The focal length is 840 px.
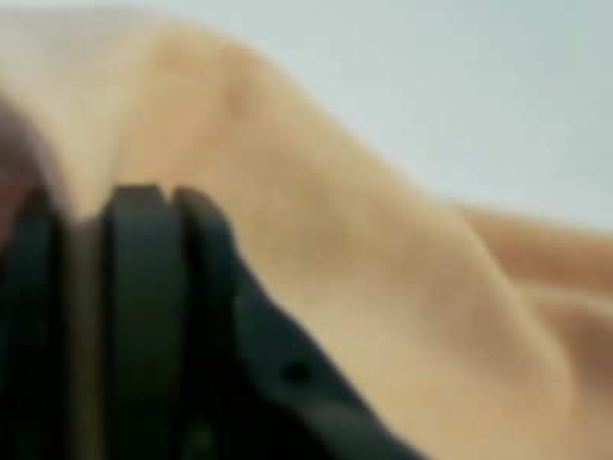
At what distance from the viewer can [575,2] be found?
224 millimetres

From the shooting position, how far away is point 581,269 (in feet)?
0.632

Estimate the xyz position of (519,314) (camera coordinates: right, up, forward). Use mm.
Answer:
(39, -17, 175)

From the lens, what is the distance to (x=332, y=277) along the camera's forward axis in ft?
0.529

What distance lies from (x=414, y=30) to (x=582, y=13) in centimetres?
4.5

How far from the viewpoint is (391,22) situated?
202mm

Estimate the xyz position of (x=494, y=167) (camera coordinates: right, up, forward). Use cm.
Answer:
(4.0, 1.3, 20.4)

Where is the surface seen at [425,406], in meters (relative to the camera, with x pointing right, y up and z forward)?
(0.021, -0.033, 0.164)

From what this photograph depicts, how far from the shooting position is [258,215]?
15.7 cm

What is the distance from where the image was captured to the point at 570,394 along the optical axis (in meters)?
0.177

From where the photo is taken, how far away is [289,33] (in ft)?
0.627

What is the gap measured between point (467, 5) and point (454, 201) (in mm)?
48

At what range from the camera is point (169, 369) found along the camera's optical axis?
0.308 feet

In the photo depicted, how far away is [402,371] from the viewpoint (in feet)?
0.537
